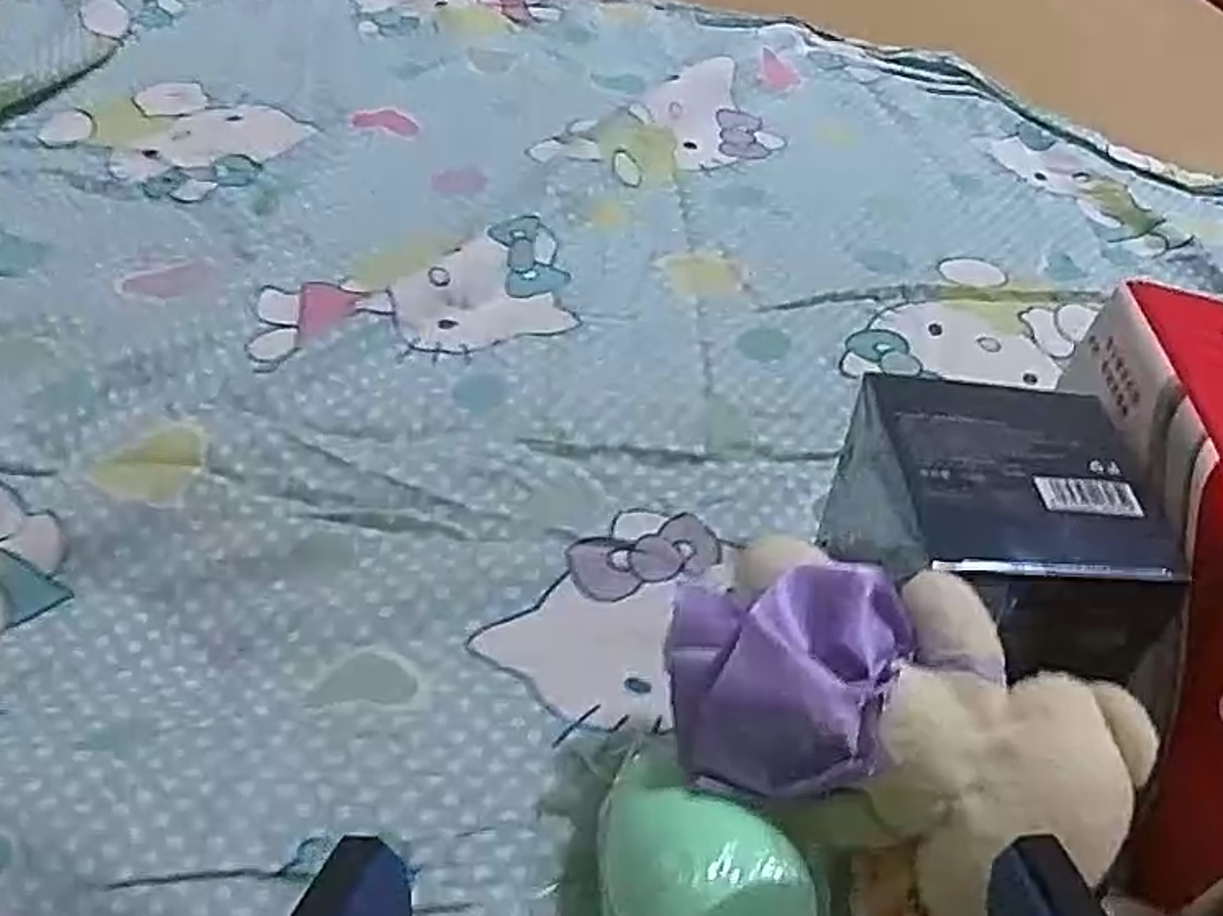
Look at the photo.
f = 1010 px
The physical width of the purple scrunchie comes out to 49mm.
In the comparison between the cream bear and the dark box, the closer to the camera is the cream bear.
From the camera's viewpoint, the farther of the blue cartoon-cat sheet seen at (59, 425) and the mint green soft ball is the blue cartoon-cat sheet.
